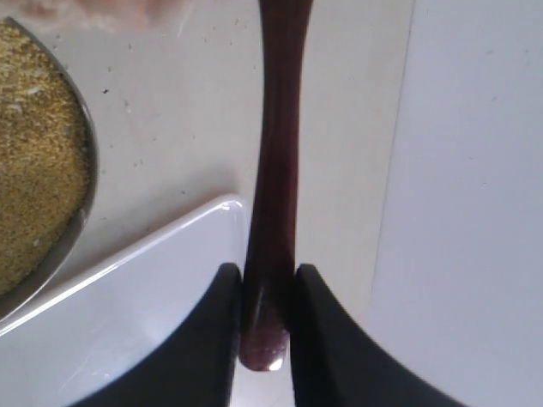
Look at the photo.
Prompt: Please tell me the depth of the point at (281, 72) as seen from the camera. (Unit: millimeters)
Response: 103mm.

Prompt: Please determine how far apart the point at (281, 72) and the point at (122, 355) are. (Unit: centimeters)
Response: 33.8cm.

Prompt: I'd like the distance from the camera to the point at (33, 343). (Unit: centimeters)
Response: 30.0cm.

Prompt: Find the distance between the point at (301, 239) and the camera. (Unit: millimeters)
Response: 501mm.

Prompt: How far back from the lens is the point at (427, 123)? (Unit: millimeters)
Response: 502mm.

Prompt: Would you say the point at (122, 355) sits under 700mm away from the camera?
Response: Yes.

